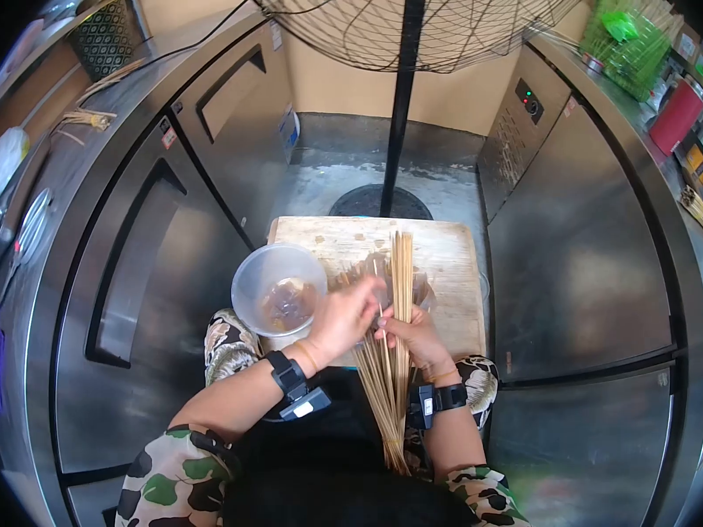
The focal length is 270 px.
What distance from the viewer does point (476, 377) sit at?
378 millimetres

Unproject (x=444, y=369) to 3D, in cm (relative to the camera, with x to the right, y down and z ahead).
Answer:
(13.3, 15.3, 35.4)

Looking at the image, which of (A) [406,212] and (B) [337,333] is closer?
(B) [337,333]

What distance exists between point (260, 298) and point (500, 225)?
30.77 inches

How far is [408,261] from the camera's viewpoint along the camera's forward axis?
41.2cm

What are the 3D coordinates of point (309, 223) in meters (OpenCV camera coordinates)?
(-0.099, -0.096, 0.636)

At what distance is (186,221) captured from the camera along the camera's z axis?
430 mm

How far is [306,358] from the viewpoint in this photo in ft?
1.05

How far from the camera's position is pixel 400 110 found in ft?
1.74

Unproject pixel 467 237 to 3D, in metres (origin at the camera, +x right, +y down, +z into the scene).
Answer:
(0.286, -0.064, 0.623)

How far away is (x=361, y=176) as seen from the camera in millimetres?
1176

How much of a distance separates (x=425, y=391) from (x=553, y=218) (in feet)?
1.67

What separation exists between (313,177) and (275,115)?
0.45 m

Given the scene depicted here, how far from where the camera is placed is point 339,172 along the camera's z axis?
1.18 metres

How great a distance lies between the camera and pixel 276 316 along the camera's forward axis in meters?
0.53

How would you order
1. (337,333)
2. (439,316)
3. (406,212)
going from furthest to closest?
(406,212) > (439,316) > (337,333)

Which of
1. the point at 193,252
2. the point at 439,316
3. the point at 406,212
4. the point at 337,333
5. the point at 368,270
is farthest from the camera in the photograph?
the point at 406,212

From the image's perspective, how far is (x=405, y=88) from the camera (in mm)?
480

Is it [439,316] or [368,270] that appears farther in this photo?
[439,316]

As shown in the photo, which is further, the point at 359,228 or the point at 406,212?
the point at 406,212

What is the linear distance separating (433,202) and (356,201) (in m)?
0.35

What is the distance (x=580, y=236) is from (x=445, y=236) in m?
0.33

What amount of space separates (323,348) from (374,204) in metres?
0.81
